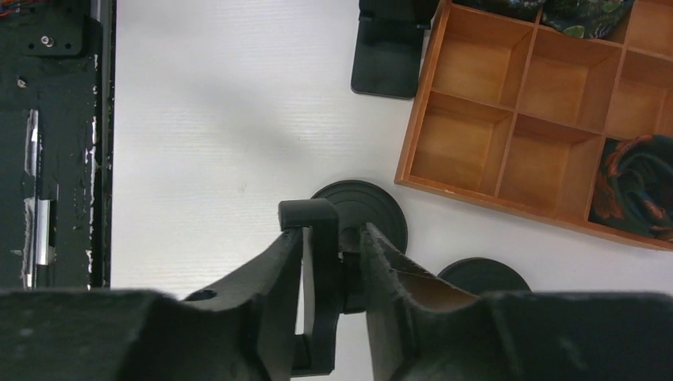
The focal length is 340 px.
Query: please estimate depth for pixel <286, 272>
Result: 105 millimetres
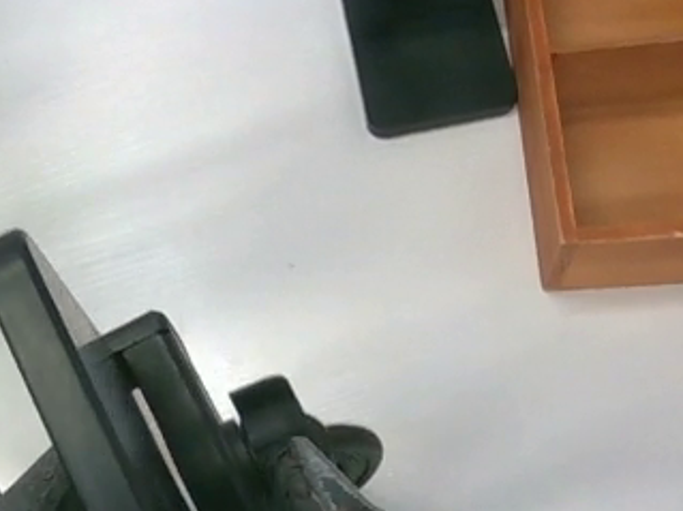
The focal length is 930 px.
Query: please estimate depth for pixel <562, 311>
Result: 417 millimetres
